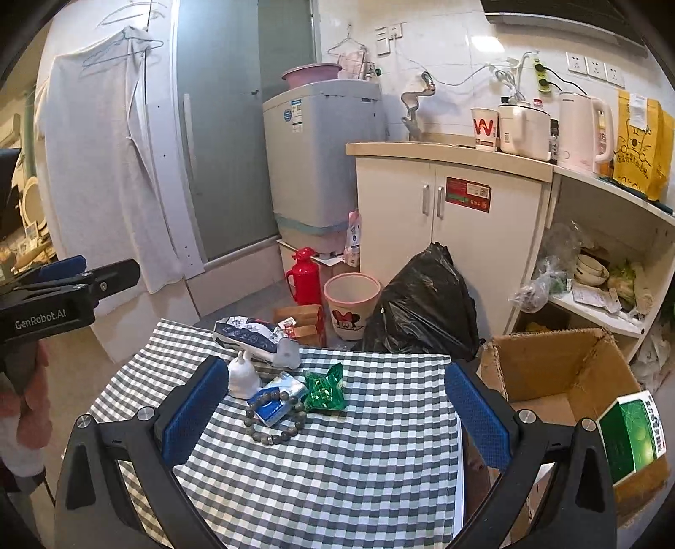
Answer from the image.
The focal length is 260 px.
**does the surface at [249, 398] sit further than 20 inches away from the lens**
no

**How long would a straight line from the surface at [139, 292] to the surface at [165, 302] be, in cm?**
About 15.9 centimetres apart.

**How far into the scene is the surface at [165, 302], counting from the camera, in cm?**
About 114.5 centimetres from the camera.

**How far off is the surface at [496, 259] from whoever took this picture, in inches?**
26.2 inches.

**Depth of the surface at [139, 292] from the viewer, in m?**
I'd say 1.019 metres.

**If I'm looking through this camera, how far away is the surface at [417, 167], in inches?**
The depth is 29.5 inches.

